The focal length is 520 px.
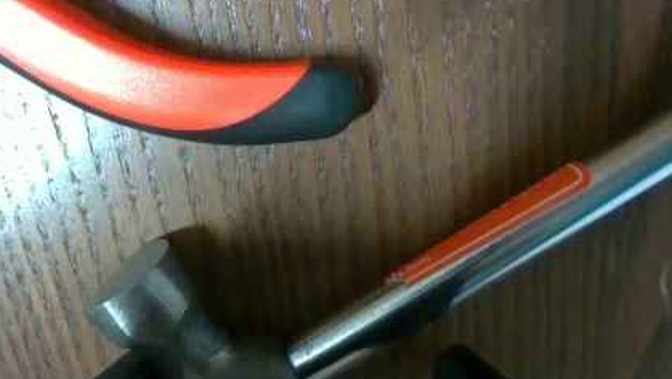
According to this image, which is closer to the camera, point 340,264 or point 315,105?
point 315,105

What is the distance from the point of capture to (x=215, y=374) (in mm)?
84

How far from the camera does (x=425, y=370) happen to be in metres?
0.101

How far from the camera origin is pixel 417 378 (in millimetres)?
102

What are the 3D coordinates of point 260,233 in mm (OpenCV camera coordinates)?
(-13, 8, 89)

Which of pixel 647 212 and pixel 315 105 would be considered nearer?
pixel 315 105

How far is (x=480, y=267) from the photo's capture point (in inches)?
3.35

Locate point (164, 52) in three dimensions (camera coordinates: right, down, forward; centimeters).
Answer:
(-2.4, -1.9, 7.1)

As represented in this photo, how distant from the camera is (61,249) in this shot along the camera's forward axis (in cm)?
8.6

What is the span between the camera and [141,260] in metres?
0.083

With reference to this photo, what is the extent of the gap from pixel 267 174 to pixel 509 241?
40mm

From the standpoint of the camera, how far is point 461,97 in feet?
0.278

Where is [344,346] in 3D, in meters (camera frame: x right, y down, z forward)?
(0.001, 0.026, 0.087)

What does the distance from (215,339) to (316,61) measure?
0.048 meters

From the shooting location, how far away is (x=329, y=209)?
89 mm

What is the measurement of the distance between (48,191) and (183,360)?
0.116 feet

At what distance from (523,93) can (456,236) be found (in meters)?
0.025

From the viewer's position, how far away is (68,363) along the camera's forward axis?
9.3 centimetres
